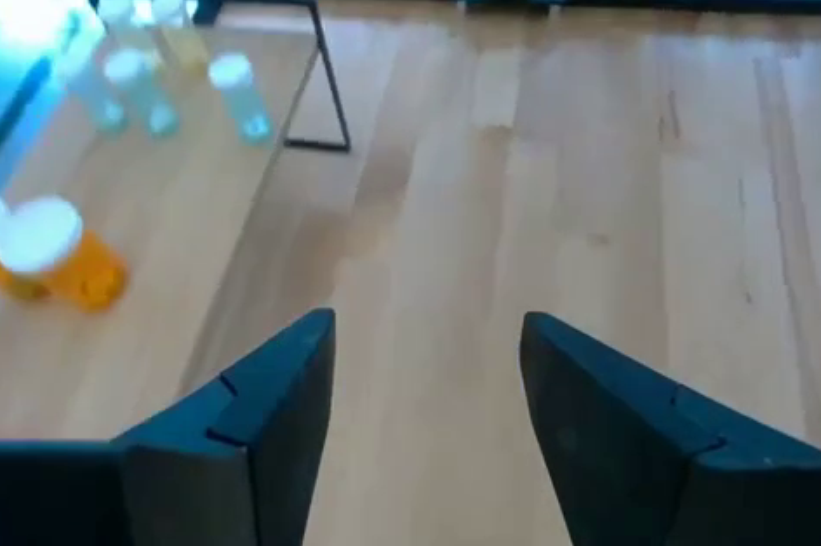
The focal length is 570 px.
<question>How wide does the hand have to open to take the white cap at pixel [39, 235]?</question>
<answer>0.047 meters</answer>
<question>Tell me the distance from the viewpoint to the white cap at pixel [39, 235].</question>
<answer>0.308 meters</answer>
